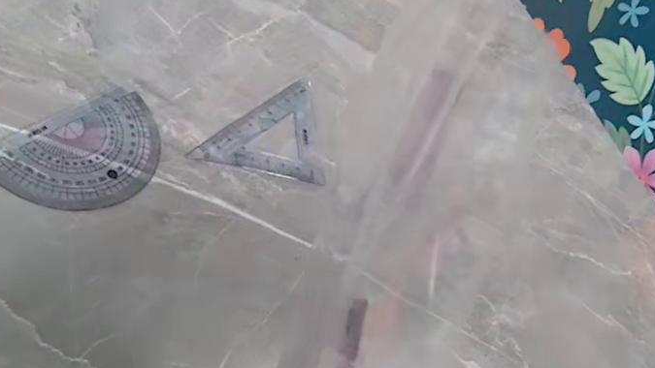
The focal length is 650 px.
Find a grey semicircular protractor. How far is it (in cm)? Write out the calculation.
Location: (80, 162)
Edge pixels: (9, 190), (157, 130)
Span in the image = √((157 − 9)² + (190 − 130)²) = 160 px
Real span ≈ 8.5 cm
Distance = focal length × real span / span in the image = 650 × 8.5 / 160 = 34.5 cm
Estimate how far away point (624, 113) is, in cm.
65.5
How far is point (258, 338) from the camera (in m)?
0.330
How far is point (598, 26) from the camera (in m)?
0.661
